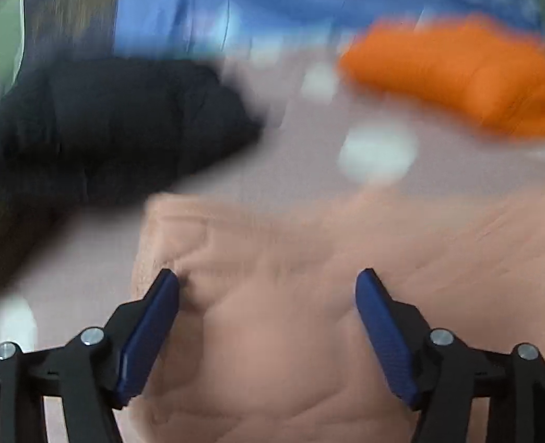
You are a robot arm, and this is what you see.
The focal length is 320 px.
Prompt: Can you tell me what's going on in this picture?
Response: A gripper with two blue-padded fingers is positioned over a peach quilted item on a spotted cloth, with puffy black and orange bundles and some shiny blue material behind it.

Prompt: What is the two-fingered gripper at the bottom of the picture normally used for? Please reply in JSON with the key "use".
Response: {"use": "grasping and holding objects"}

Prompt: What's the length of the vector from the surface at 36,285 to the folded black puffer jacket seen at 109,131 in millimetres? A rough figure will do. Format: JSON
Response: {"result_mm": 147}

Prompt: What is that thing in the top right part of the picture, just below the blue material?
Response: A puffy orange fabric bundle

